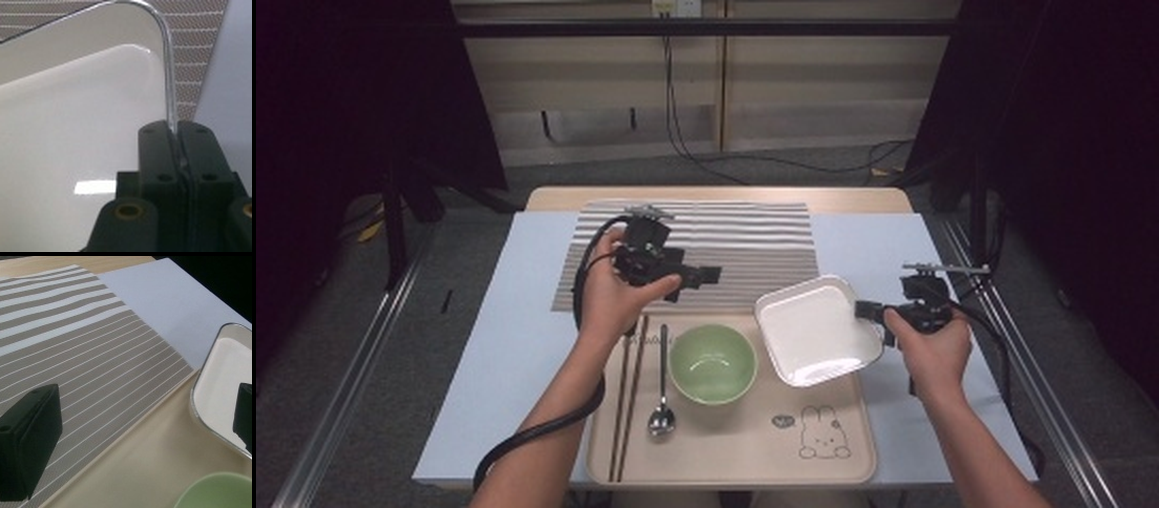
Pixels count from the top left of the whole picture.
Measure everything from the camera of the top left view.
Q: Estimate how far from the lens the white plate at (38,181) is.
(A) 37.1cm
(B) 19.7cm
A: B
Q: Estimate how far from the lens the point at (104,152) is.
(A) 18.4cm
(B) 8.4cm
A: A
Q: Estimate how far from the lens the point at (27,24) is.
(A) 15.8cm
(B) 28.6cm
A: B
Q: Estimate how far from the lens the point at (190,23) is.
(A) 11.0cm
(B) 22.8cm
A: B
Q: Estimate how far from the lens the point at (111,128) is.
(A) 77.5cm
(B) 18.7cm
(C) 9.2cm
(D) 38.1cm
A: B
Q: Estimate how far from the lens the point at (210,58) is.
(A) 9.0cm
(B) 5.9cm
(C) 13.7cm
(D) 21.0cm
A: D
